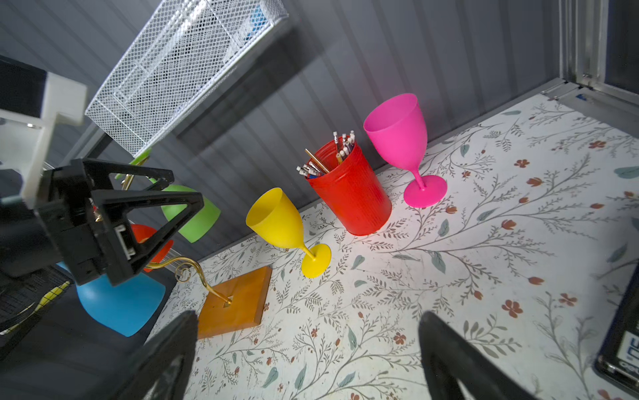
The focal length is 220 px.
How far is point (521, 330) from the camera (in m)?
0.230
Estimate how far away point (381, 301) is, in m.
0.336
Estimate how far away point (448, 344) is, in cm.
7.4
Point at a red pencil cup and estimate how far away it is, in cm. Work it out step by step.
Pixel: (349, 188)
Edges: (322, 147), (378, 229)
Size in the image = √((378 − 322)² + (229 − 147)²) = 99 px
True size ≈ 18.3 cm
Depth = focal length × true size ÷ size in the image = 220 × 18.3 ÷ 99 = 40.7 cm
